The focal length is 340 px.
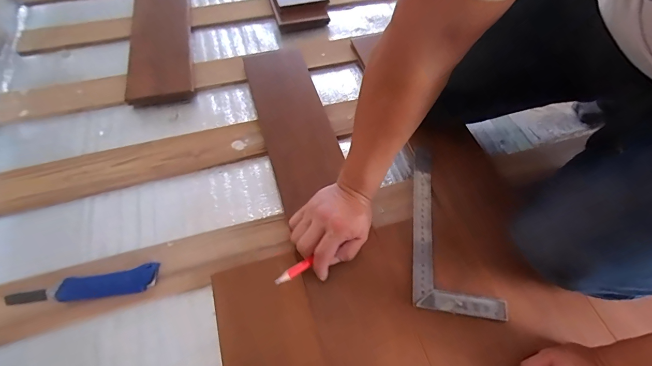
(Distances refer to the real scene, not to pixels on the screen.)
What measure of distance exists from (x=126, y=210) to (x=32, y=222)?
14.8cm

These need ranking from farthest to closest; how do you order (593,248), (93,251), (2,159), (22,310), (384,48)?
(2,159), (93,251), (22,310), (593,248), (384,48)

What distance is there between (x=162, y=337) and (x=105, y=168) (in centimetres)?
31.4

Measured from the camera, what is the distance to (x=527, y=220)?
0.439m

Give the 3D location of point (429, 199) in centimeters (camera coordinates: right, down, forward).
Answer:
(16.9, 2.7, 55.0)

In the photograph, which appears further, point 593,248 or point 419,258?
point 419,258

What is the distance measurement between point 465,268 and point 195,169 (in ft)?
1.540

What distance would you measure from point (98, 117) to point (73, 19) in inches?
17.28

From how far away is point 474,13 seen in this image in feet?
0.982

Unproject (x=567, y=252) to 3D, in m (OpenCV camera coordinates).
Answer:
(0.293, 0.084, 0.409)

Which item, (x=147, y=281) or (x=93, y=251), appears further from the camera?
(x=93, y=251)

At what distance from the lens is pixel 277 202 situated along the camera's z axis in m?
0.567

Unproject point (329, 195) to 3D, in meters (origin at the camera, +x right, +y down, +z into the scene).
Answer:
(0.006, 0.019, 0.494)

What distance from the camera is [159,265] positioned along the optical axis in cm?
49.1

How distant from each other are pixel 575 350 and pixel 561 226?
5.68 inches

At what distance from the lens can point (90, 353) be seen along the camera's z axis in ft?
1.441

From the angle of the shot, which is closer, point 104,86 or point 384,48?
point 384,48

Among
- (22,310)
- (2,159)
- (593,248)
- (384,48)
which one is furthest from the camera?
(2,159)

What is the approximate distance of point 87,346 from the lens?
444 mm

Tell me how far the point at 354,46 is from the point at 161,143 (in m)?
0.472

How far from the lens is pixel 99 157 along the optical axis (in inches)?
23.59

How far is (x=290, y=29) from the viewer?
815 millimetres

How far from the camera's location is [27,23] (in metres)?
0.838
